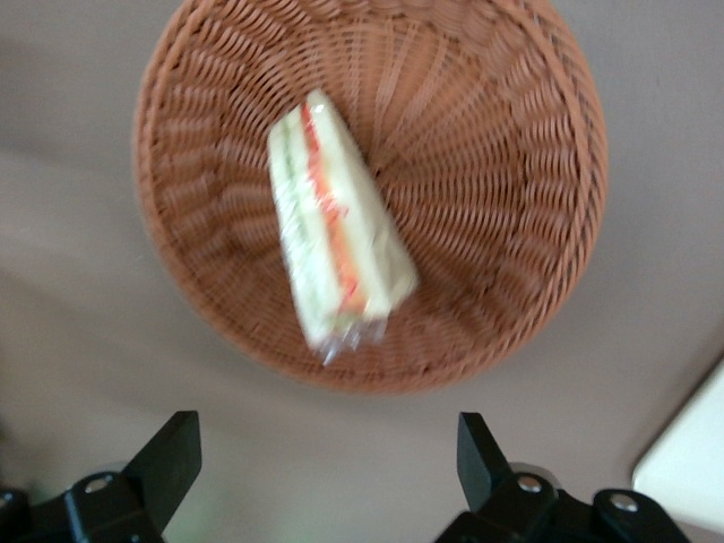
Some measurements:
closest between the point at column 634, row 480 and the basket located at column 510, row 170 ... The basket located at column 510, row 170
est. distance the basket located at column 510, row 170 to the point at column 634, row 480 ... 0.317 m
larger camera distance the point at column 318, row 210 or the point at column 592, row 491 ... The point at column 592, row 491
